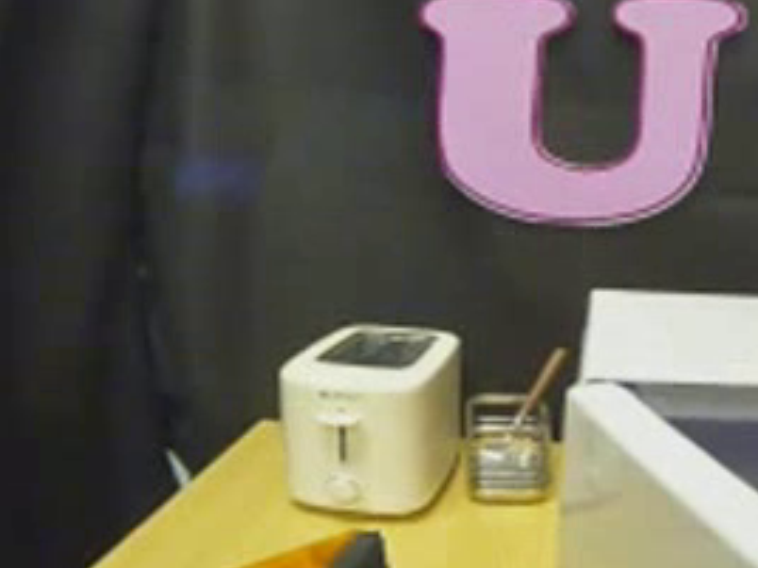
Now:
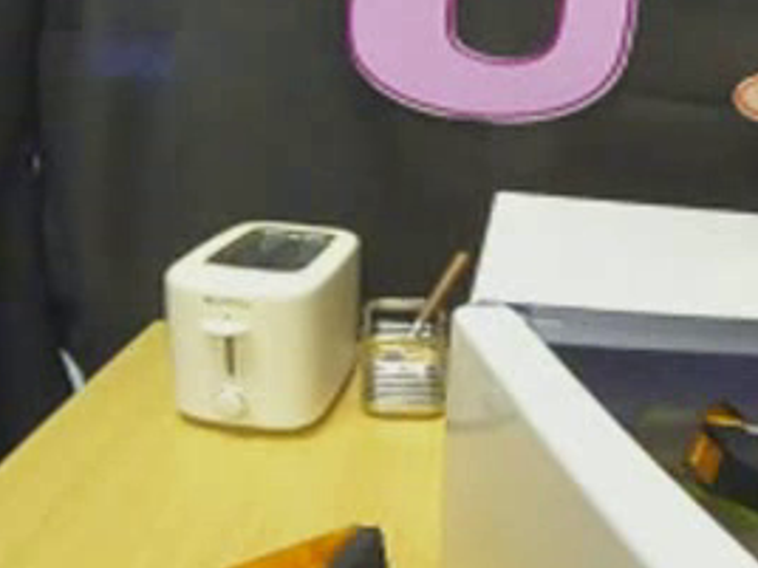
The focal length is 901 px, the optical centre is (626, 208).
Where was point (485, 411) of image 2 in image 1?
[588, 492]
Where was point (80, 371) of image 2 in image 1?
[186, 469]
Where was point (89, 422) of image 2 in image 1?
[203, 508]
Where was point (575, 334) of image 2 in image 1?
[675, 408]
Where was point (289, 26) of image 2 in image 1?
[381, 139]
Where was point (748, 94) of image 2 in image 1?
out of view
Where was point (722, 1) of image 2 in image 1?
out of view
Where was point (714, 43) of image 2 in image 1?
out of view
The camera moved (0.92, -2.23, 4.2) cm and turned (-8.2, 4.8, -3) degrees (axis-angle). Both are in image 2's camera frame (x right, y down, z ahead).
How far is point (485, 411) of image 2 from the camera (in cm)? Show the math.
Match in image 1: (588, 492)
Lens distortion: too large to triangulate
Estimated depth ≈ 40.8 cm
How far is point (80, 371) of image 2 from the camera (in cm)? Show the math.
Match in image 1: (186, 469)
Lens distortion: too large to triangulate
Estimated depth ≈ 88.1 cm
